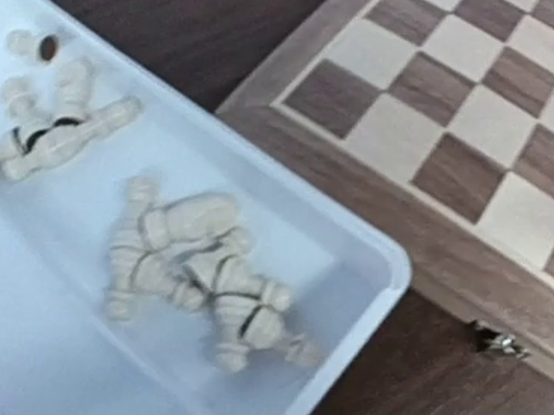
Question: Compute the depth of the spot at (391, 193) in camera coordinates. Report lengths in cm.
Answer: About 18.8 cm.

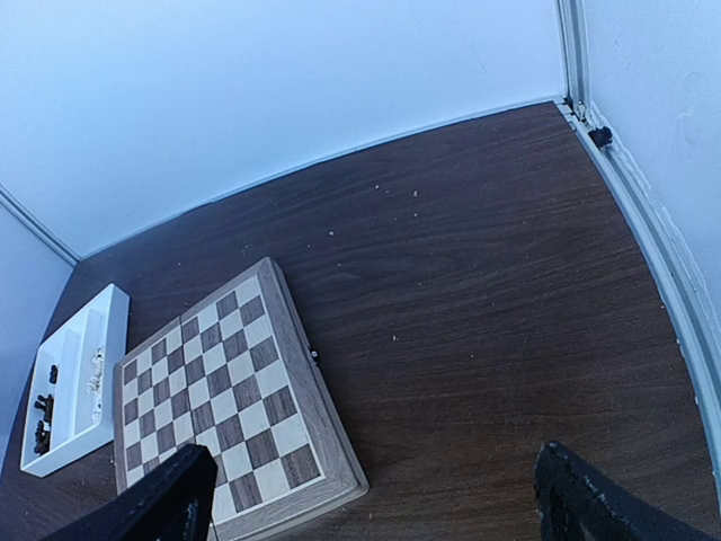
Question: Compute the depth of the spot at (103, 79) in camera coordinates. Report lengths in cm.
Answer: About 47.4 cm.

